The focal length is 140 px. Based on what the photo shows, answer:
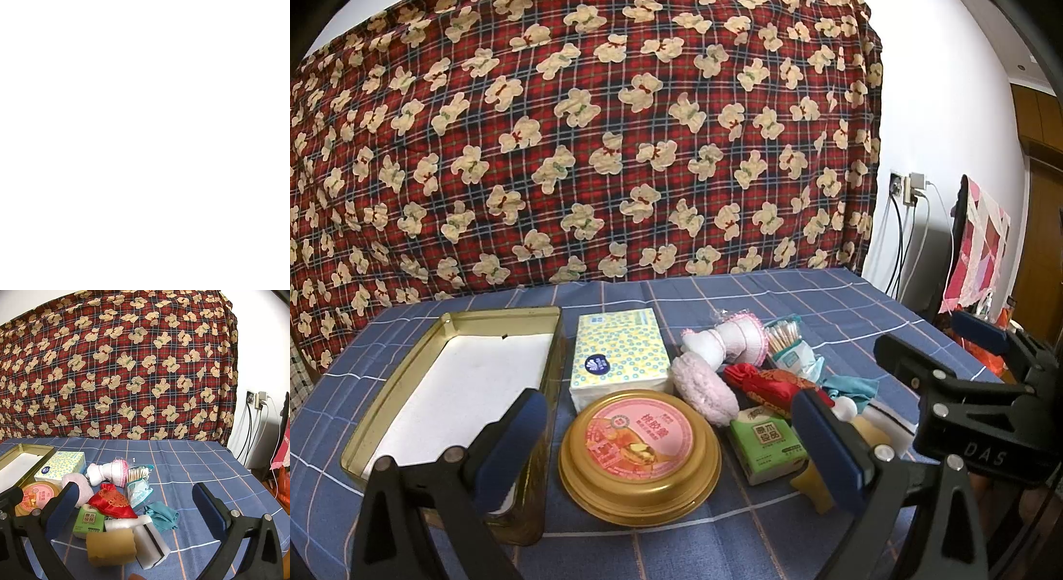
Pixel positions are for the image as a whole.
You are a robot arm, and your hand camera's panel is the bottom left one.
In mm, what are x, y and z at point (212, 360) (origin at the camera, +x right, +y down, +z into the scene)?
(316, -347, 512)

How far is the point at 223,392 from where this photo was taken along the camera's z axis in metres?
0.550

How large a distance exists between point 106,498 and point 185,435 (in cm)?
50.0

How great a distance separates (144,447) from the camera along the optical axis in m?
0.533

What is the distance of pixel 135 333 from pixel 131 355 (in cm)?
10.0

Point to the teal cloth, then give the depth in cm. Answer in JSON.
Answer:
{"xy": [162, 515], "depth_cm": 21.5}

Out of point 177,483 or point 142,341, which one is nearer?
point 177,483

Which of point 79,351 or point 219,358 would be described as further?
point 219,358

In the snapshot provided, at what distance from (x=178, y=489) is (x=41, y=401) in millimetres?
627

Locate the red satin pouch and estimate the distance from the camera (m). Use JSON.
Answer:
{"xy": [113, 503], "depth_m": 0.198}

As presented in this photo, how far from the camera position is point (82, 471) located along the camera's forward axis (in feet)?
1.088

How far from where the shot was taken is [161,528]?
7.80 inches

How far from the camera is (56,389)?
0.458 meters

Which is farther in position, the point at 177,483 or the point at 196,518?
the point at 177,483

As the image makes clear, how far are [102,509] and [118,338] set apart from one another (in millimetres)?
541

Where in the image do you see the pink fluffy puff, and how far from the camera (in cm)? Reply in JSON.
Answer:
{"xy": [82, 488], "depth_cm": 22.7}

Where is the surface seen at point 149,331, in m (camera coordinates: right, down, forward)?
(0.028, -0.414, 0.435)

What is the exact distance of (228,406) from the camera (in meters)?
0.553

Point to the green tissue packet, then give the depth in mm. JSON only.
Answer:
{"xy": [89, 522], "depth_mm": 176}

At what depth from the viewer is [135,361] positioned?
483 mm

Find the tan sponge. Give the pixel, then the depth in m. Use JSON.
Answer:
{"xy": [111, 548], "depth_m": 0.117}

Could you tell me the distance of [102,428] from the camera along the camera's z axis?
573 mm
